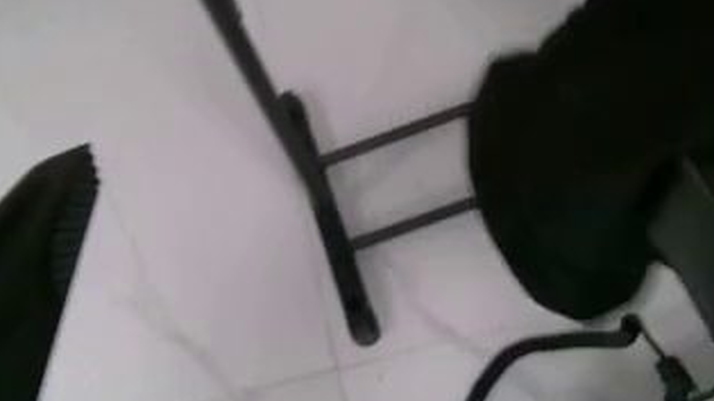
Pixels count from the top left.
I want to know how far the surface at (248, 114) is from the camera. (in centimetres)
118.1 centimetres

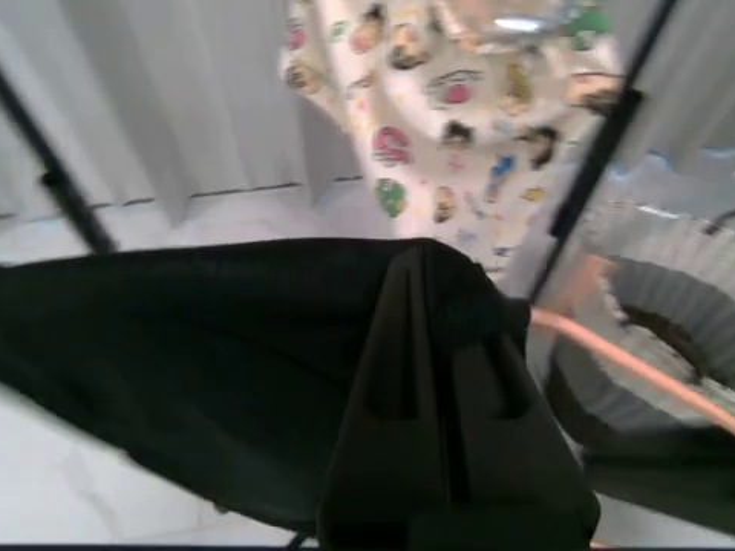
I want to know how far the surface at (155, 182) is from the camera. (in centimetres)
134.7 centimetres

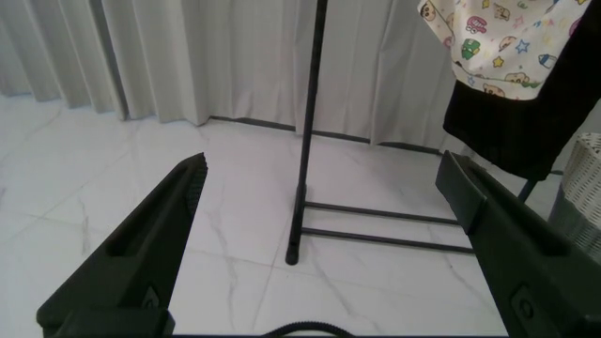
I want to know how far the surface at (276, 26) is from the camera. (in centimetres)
142.6 centimetres

